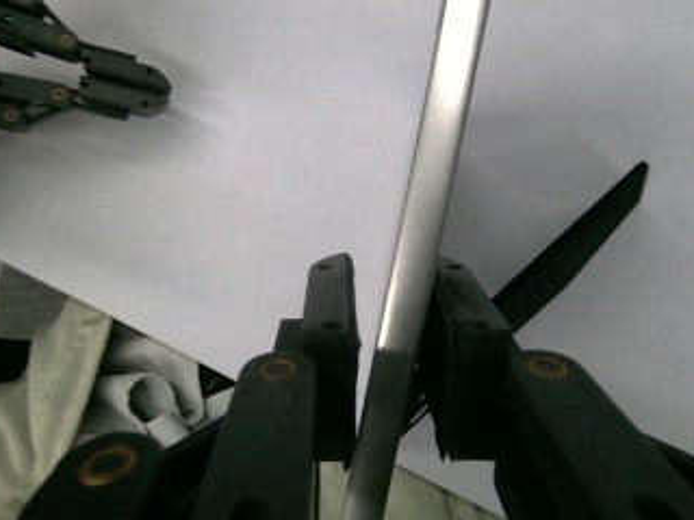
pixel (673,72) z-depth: 19 centimetres.
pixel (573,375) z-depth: 7 centimetres.
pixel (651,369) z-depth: 19 centimetres.
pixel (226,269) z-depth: 26 centimetres.
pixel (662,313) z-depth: 19 centimetres.
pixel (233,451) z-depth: 5 centimetres.
